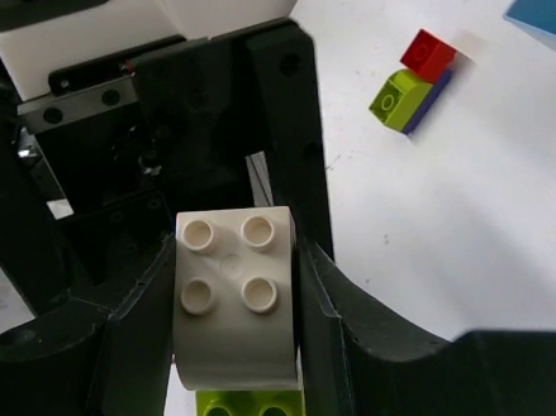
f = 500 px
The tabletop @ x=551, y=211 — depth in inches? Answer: 12.4 inches.
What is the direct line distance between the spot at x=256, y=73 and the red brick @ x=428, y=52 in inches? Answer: 10.9 inches.
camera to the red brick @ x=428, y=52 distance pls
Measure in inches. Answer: 15.5 inches.
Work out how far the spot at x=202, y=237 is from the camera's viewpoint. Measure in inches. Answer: 5.3 inches.
